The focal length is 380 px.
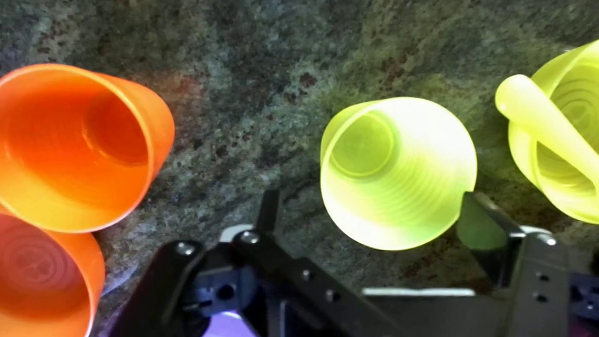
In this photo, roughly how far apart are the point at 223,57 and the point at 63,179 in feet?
0.382

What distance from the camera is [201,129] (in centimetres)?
25.3

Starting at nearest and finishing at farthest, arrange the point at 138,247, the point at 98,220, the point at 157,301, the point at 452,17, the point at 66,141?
the point at 157,301 < the point at 98,220 < the point at 66,141 < the point at 452,17 < the point at 138,247

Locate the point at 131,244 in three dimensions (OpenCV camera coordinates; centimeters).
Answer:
(-12.0, 5.4, 27.0)

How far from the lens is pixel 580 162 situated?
0.723 feet

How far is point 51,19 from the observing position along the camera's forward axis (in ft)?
0.751

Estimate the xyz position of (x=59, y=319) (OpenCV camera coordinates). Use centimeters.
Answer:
(-17.1, 10.8, 26.9)

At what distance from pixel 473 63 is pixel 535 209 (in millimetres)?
123

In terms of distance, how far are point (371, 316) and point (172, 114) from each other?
0.209 metres

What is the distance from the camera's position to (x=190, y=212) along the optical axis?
0.267 meters

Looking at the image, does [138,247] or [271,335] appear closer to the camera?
[271,335]

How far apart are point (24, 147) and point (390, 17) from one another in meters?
0.221

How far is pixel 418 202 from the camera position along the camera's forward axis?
218 mm

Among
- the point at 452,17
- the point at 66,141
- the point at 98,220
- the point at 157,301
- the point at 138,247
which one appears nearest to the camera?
the point at 157,301

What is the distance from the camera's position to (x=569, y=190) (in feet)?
0.873

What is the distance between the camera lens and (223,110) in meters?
0.250

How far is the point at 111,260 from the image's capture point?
0.272 meters

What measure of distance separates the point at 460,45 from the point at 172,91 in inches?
7.56

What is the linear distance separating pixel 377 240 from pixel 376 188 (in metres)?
0.073

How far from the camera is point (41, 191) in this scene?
0.190 metres

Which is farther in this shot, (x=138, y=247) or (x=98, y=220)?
(x=138, y=247)

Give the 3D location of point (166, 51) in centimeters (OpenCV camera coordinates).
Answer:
(-8.3, -7.4, 23.8)

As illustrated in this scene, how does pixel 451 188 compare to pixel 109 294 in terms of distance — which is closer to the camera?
pixel 451 188
